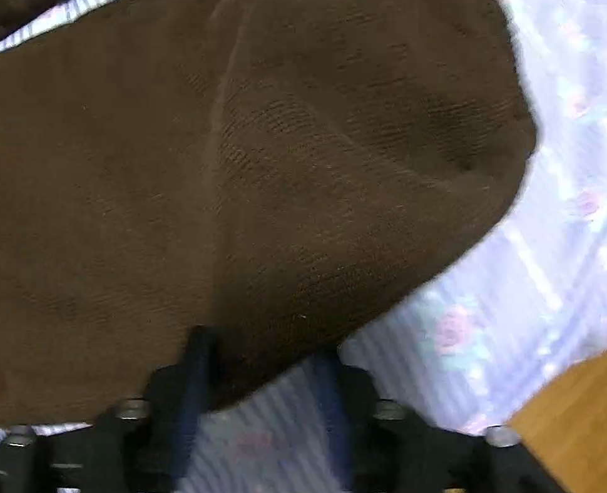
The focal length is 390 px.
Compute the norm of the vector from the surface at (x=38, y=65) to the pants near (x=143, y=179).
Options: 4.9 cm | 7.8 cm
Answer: 7.8 cm
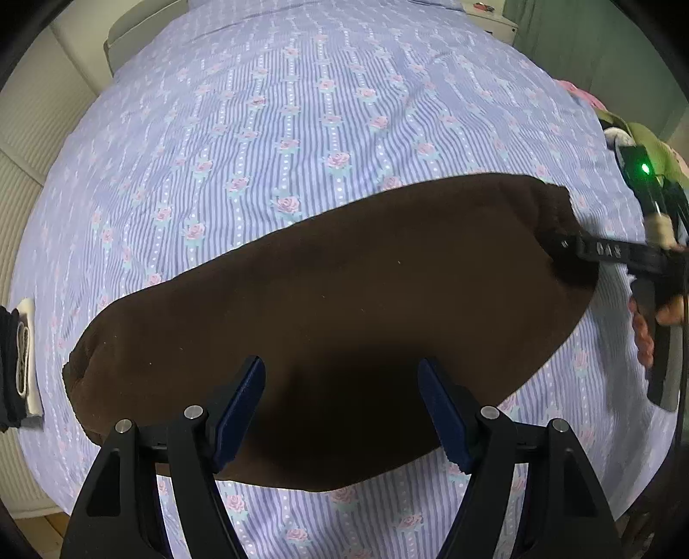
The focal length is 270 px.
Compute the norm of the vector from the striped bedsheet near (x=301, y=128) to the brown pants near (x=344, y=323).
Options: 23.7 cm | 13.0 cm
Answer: 23.7 cm
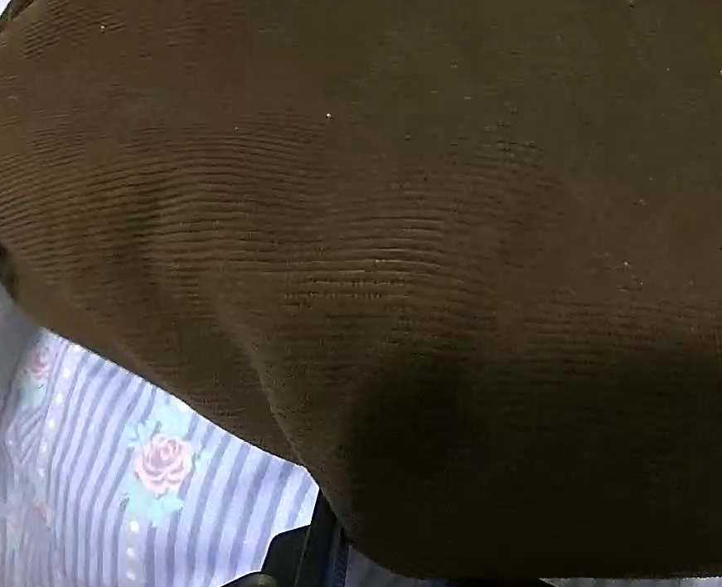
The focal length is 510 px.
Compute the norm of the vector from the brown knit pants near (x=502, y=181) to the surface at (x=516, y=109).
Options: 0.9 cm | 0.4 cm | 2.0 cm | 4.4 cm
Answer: 2.0 cm
